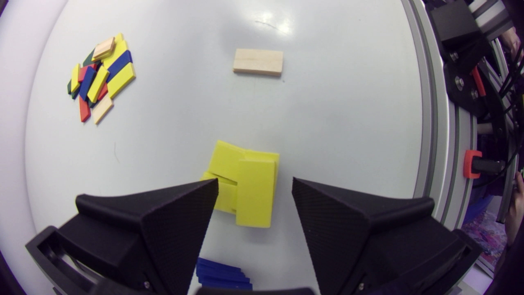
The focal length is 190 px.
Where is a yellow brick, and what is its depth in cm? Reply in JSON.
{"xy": [255, 187], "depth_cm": 10.7}
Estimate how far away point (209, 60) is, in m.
0.155
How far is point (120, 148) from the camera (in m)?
0.160
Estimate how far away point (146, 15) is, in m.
0.169
